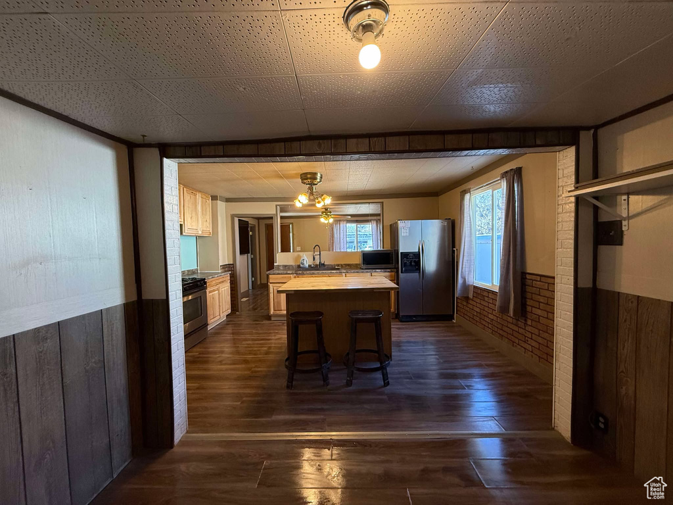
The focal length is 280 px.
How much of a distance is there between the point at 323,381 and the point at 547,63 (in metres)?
2.73

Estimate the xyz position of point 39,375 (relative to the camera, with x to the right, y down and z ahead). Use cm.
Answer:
(-142, 59, 132)

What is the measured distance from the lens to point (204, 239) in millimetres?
5102

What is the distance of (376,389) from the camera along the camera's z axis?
2.59m

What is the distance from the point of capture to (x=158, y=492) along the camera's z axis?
1.58 meters

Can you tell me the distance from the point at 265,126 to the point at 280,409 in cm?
217

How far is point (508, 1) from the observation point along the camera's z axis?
2.74 feet

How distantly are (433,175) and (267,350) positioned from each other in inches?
131

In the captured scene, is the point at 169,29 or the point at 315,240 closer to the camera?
the point at 169,29

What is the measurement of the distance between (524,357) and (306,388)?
91.0 inches

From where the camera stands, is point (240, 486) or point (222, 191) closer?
point (240, 486)

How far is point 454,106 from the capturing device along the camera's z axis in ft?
4.88

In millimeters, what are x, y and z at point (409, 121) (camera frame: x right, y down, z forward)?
(438, -791, 1660)

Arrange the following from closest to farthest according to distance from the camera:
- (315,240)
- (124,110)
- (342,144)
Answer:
1. (124,110)
2. (342,144)
3. (315,240)

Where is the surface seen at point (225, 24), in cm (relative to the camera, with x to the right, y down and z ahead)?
(-36, -75, 90)

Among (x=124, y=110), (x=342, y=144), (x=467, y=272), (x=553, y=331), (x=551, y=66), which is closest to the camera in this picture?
(x=551, y=66)

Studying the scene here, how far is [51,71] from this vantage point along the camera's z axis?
3.56ft

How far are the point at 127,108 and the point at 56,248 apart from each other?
796mm

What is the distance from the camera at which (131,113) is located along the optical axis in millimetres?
1459

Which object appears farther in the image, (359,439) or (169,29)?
(359,439)

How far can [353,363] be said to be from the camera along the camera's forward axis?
2672 millimetres

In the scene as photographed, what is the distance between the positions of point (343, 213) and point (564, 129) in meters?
5.98

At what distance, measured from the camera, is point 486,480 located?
1.61 metres
